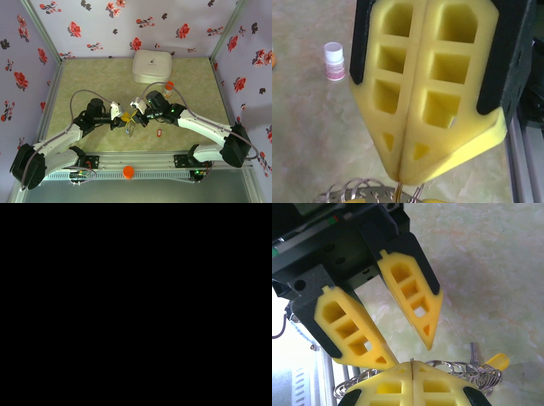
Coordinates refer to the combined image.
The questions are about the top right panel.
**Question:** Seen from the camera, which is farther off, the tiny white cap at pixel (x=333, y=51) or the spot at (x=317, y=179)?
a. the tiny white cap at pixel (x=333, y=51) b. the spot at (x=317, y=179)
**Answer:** a. the tiny white cap at pixel (x=333, y=51)

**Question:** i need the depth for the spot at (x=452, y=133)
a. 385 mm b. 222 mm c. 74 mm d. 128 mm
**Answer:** c. 74 mm

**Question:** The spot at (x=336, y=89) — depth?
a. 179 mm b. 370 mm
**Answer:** b. 370 mm

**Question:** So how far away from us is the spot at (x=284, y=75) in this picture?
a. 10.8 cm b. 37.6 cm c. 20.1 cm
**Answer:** b. 37.6 cm

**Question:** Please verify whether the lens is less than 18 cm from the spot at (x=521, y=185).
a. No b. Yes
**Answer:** a. No

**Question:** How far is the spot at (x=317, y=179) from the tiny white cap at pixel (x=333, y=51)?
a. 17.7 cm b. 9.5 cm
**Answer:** a. 17.7 cm

